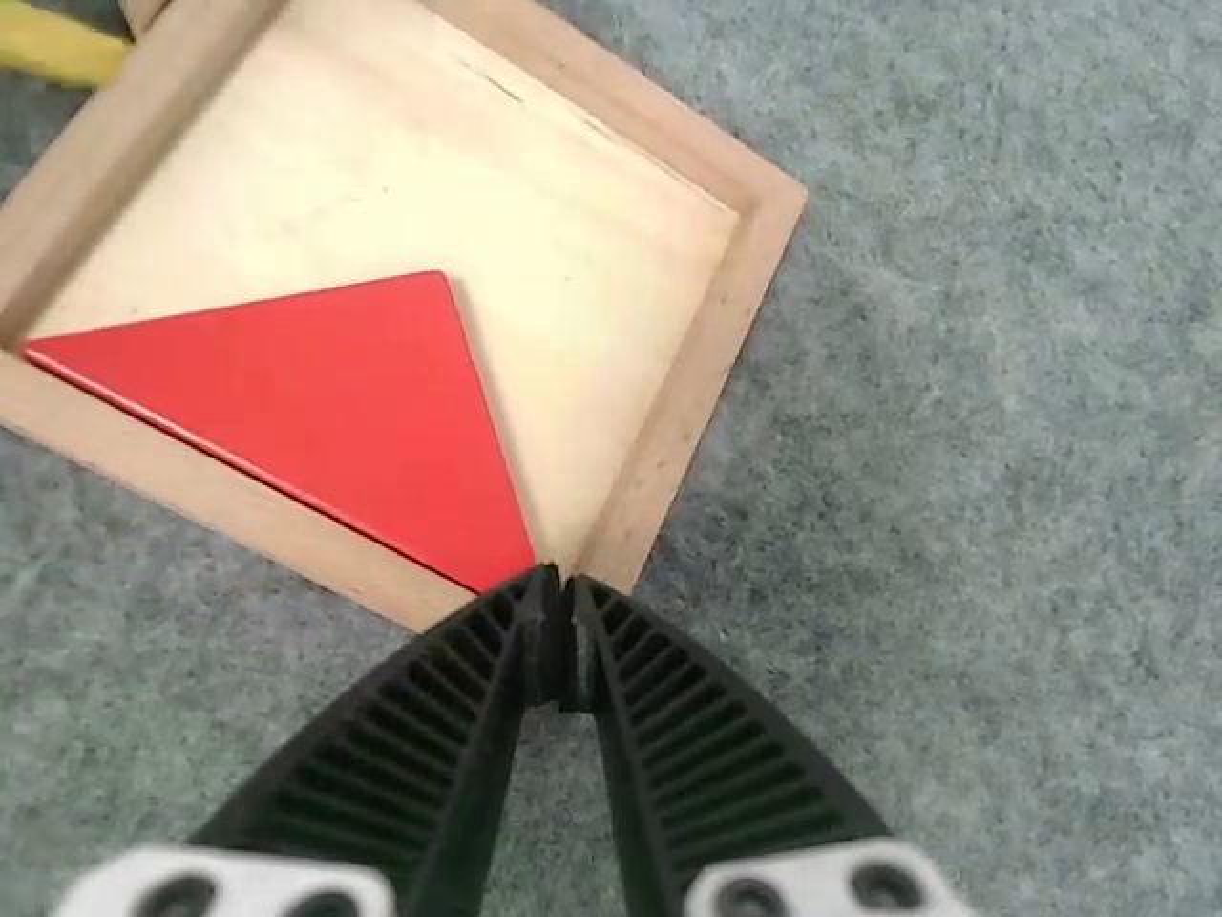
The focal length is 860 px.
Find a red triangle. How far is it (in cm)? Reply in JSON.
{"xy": [306, 411], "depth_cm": 14.7}
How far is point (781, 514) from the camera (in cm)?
18.3
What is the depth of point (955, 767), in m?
0.185
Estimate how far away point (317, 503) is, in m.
0.146
